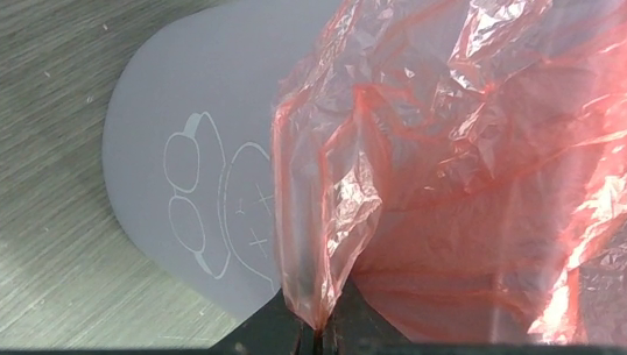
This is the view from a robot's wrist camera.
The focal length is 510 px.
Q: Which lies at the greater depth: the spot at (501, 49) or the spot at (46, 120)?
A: spot at (46, 120)
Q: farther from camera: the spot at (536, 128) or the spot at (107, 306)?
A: spot at (107, 306)
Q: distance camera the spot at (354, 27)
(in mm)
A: 131
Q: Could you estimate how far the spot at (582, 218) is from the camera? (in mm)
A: 124
